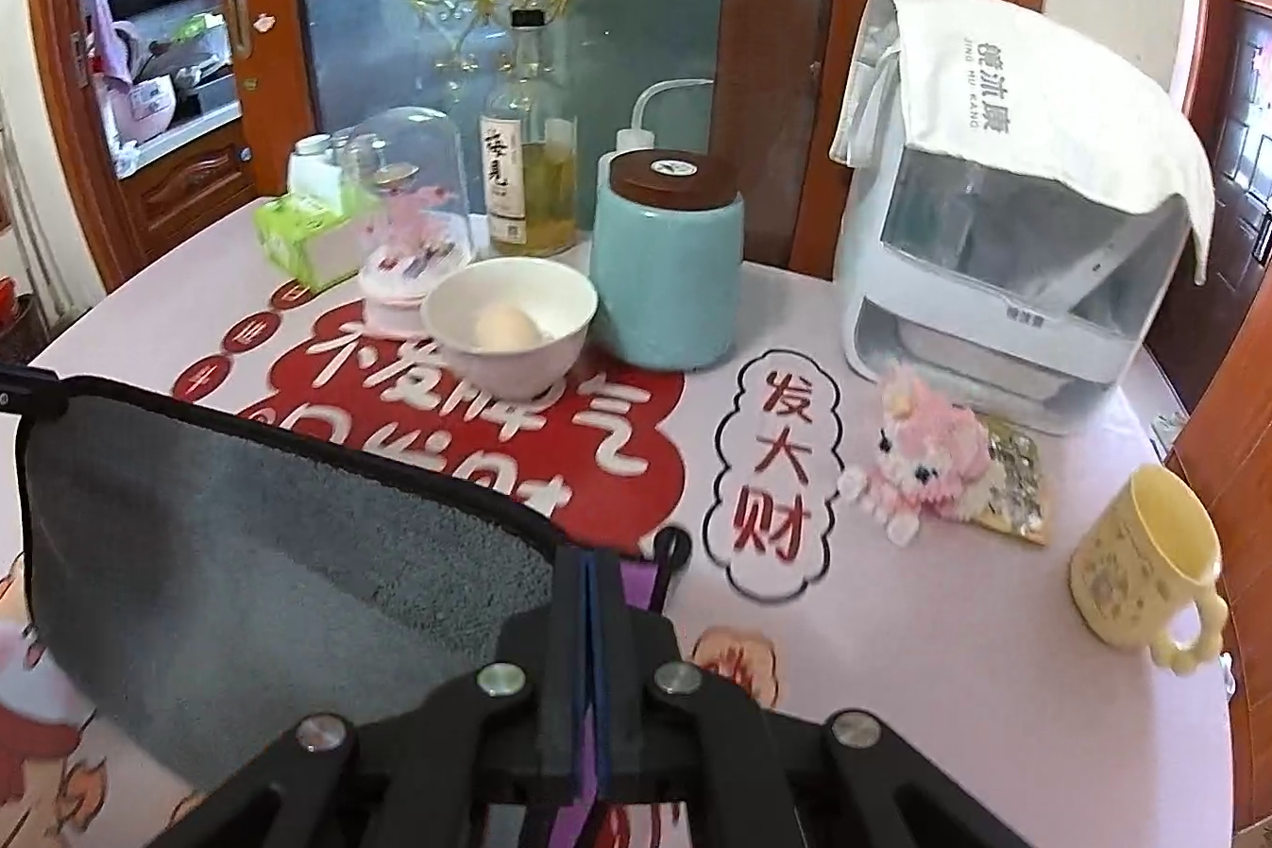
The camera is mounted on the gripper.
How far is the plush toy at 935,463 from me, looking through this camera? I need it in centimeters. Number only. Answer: 27.5
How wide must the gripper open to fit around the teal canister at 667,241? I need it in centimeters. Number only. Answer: 10.1
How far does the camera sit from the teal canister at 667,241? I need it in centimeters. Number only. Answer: 34.5
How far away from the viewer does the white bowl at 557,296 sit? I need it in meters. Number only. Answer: 0.395
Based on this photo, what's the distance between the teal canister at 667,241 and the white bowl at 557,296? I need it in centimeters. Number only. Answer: 9.0
